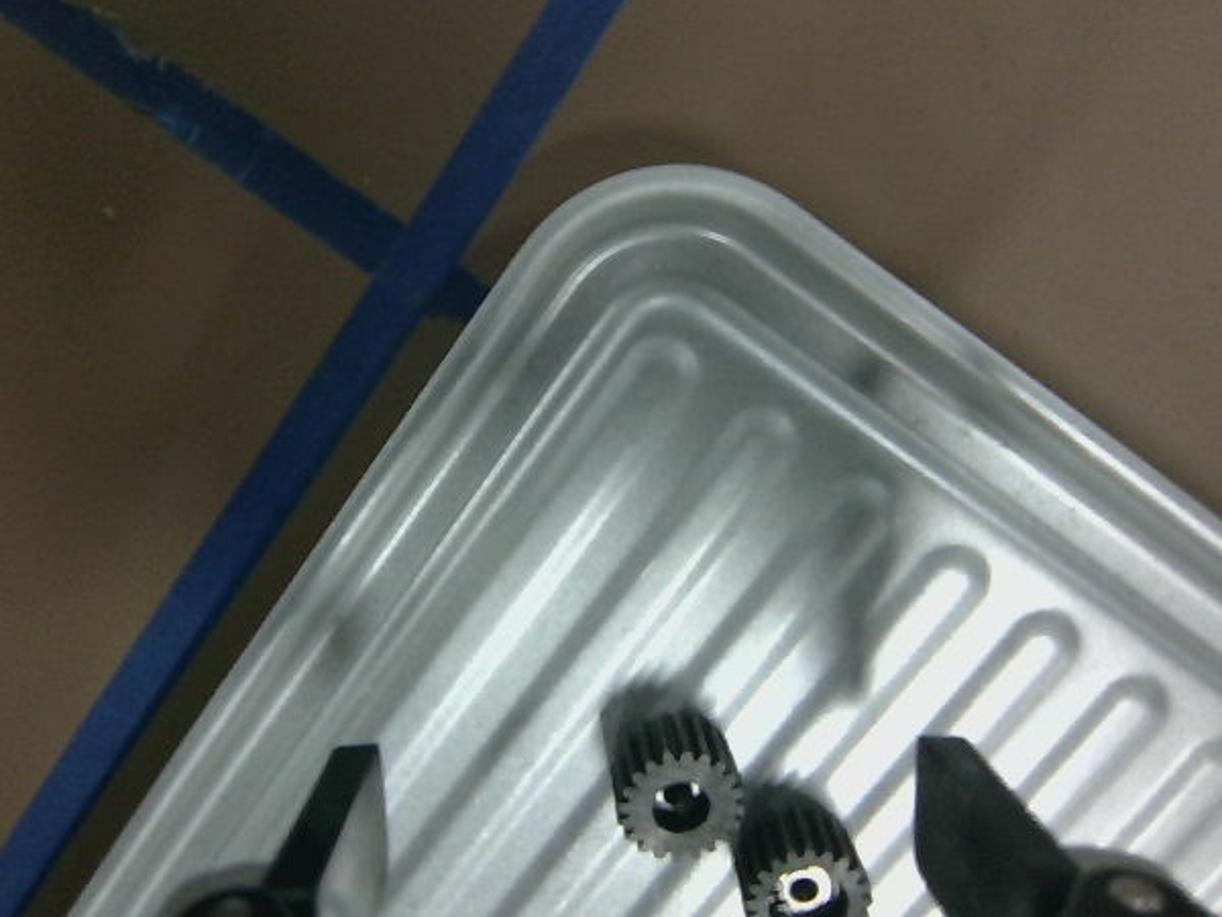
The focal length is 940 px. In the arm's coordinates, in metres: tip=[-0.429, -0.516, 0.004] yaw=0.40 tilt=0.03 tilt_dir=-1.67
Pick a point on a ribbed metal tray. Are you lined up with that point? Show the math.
Ribbed metal tray: at (591, 447)
Spot straight below the gripper: (646, 775)
Gap right in the picture ≈ -0.009 m
Gap up in the picture ≈ 0.056 m
Picture right, in the arm's axes = (cos(yaw), sin(yaw)) = (cos(0.40), sin(0.40)) = (0.921, 0.389)
Picture up, in the arm's axes = (-sin(yaw), cos(yaw)) = (-0.389, 0.921)
Move = gap right × picture right + gap up × picture up = -0.009 × (0.921, 0.389) + 0.056 × (-0.389, 0.921) = (-0.030, 0.048) m
New position = tip + move = (-0.429, -0.516) + (-0.030, 0.048) = (-0.459, -0.468) m
Distance to move = √((-0.030)² + 0.048²) = 0.057 m
Lined up (within 0.02 m)? 0.057 ≥ 0.02, so no
